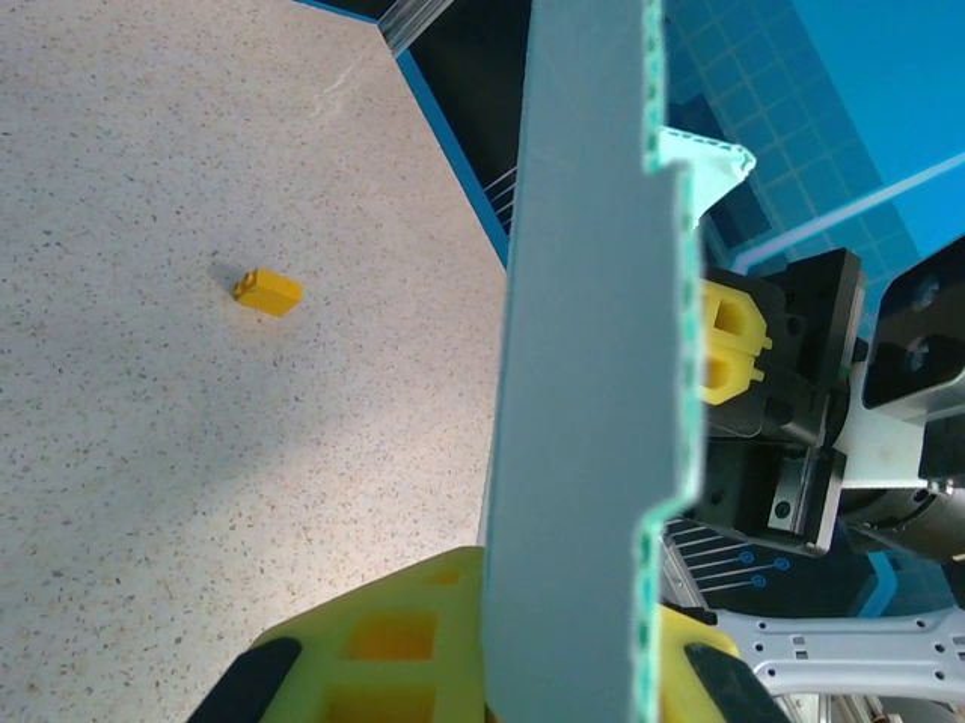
Is the tiny orange-yellow block at [263, 289]'s width under 3.6 inches? Write 1 for yes and 0 for no. 1
